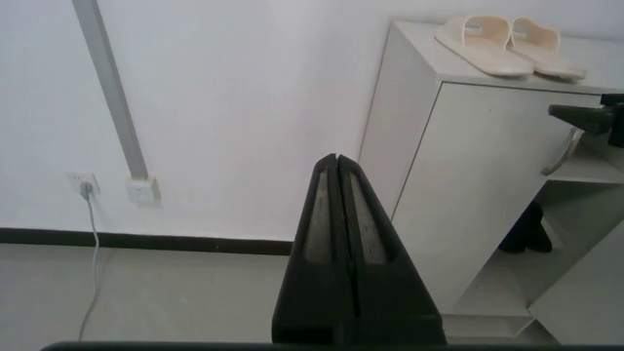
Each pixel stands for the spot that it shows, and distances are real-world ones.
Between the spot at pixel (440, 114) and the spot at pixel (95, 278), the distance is 890 mm.
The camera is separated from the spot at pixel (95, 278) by 801 mm.
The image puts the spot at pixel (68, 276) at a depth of 796 mm.
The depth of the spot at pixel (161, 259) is 855 mm.
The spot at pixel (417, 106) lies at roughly 430 mm from the camera.
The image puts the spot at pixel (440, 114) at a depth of 409 mm.
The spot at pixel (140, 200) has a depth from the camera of 747 mm.
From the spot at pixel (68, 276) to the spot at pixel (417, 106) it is 917 mm.
